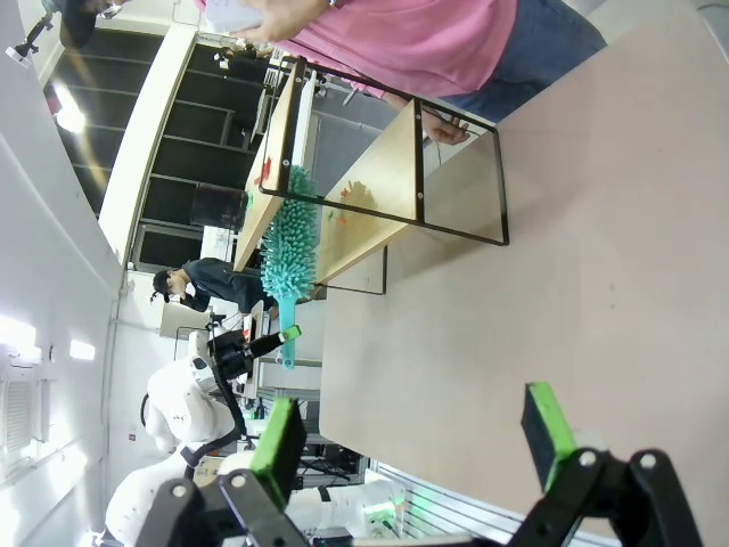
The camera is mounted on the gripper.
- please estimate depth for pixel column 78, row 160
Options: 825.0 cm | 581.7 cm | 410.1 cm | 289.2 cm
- 410.1 cm
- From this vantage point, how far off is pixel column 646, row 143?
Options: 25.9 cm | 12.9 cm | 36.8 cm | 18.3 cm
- 36.8 cm
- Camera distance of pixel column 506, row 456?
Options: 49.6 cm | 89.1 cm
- 49.6 cm
